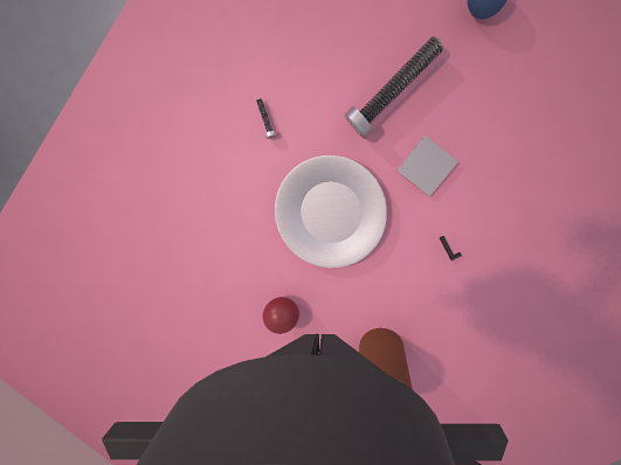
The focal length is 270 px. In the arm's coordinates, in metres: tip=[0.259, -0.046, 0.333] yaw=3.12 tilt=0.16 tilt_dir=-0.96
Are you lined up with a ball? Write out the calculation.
Ball: at (281, 314)
Spot straight below the gripper: (352, 233)
Error right in the image ≈ -0.089 m
Error up in the image ≈ -0.105 m
Image right, in the arm's axes = (cos(yaw), sin(yaw)) = (cos(3.12), sin(3.12)) = (-1.000, 0.022)
Image up, in the arm's axes = (-sin(yaw), cos(yaw)) = (-0.022, -1.000)
Move = error right × image right + error up × image up = -0.089 × (-1.000, 0.022) + (-0.105) × (-0.022, -1.000) = (0.091, 0.103) m
Target = tip + move = (0.259, -0.046) + (0.091, 0.103) = (0.350, 0.057) m
Distance to move = √(0.091² + 0.103²) = 0.137 m
Lined up (within 0.02 m)? 0.137 ≥ 0.02, so no
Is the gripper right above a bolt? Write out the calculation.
Bolt: at (393, 88)
Spot straight below the gripper: (352, 233)
Error right in the image ≈ 0.043 m
Error up in the image ≈ 0.171 m
Image right, in the arm's axes = (cos(yaw), sin(yaw)) = (cos(3.12), sin(3.12)) = (-1.000, 0.022)
Image up, in the arm's axes = (-sin(yaw), cos(yaw)) = (-0.022, -1.000)
Move = error right × image right + error up × image up = 0.043 × (-1.000, 0.022) + 0.171 × (-0.022, -1.000) = (-0.047, -0.170) m
Target = tip + move = (0.259, -0.046) + (-0.047, -0.170) = (0.212, -0.216) m
Distance to move = √((-0.047)² + (-0.170)²) = 0.176 m
Lined up (within 0.02 m)? 0.176 ≥ 0.02, so no
